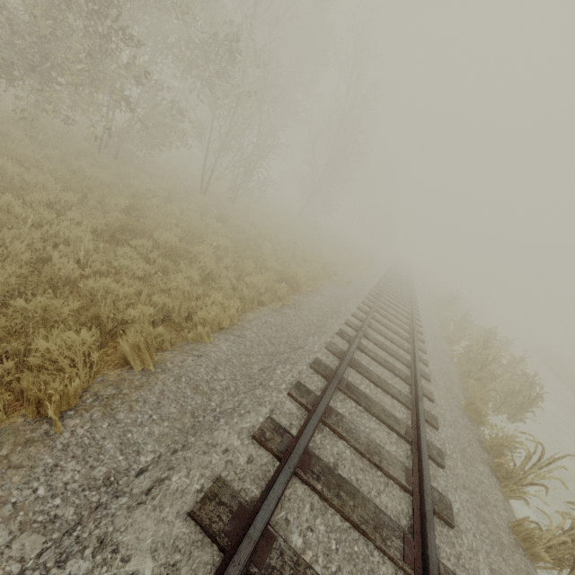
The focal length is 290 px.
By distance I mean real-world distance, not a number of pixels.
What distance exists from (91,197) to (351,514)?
8.99m

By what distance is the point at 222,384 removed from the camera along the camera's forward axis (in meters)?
3.83

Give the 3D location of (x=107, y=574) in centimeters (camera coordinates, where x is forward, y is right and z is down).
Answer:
(178, -112, 178)

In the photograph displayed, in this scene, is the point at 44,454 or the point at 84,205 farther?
the point at 84,205

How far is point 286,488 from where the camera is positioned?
2.76 m

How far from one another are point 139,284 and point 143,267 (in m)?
0.47

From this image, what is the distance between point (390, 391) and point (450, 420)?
1.76 meters

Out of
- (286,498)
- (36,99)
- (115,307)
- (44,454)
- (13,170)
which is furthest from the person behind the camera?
(36,99)

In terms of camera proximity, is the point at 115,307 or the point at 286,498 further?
the point at 115,307

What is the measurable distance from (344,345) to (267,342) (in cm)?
207

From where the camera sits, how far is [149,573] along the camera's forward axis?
6.15 feet

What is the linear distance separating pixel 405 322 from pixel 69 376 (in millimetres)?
10525

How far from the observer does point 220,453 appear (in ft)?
9.27

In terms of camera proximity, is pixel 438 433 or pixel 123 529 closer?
pixel 123 529

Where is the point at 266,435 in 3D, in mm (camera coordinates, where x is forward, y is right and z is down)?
(3207, -236, 1649)

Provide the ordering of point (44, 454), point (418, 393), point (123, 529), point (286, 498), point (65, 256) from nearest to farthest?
point (123, 529) → point (44, 454) → point (286, 498) → point (65, 256) → point (418, 393)

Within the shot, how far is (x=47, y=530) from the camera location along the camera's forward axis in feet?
6.30

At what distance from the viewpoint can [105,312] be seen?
153 inches

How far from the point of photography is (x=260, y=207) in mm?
20141

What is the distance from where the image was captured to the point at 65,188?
730 centimetres

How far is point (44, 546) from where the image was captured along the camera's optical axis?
185cm

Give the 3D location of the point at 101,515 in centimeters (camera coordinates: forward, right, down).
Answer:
(208, -134, 165)
